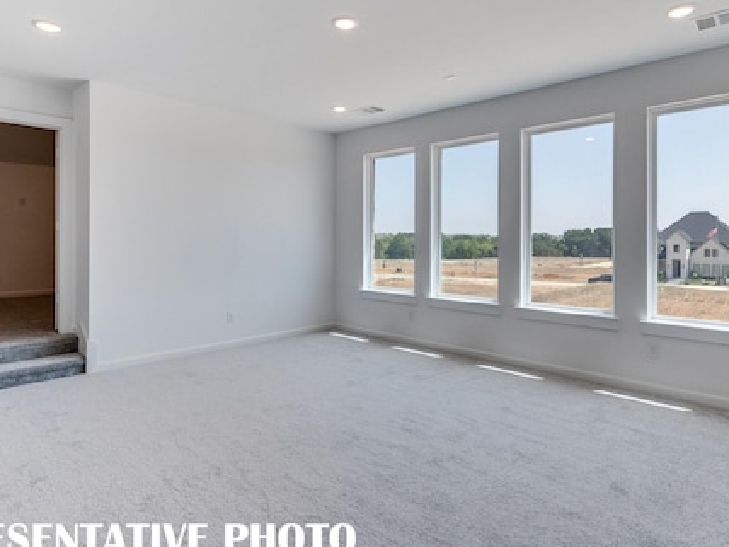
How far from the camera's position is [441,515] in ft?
7.66

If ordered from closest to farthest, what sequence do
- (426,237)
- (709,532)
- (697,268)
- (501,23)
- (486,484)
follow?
1. (709,532)
2. (486,484)
3. (501,23)
4. (697,268)
5. (426,237)

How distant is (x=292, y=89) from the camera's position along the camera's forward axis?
184 inches

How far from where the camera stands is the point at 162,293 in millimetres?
5205

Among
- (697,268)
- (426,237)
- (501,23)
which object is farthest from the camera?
(426,237)

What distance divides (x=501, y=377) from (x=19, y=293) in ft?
26.3

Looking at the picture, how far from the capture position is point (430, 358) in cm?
519

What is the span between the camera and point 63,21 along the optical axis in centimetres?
322

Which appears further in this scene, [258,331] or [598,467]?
[258,331]

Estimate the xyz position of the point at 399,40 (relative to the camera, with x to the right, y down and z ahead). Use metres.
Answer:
(0.25, -1.67, 3.43)

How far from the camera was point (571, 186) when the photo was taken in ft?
15.0

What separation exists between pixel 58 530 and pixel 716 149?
15.5ft

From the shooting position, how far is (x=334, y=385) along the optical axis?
4.31m

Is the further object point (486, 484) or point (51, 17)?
point (51, 17)

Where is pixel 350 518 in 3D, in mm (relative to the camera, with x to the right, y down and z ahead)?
(-60, 1096, 2323)

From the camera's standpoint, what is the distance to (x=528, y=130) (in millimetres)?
4751

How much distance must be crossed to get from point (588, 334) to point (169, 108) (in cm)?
465

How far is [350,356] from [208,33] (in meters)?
3.30

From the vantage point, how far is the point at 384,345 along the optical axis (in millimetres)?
5825

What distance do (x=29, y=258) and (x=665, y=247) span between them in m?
9.24

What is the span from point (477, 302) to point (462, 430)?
2151 millimetres

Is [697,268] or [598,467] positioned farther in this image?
[697,268]

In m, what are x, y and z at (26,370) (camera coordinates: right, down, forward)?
(-2.89, 0.82, 4.43)
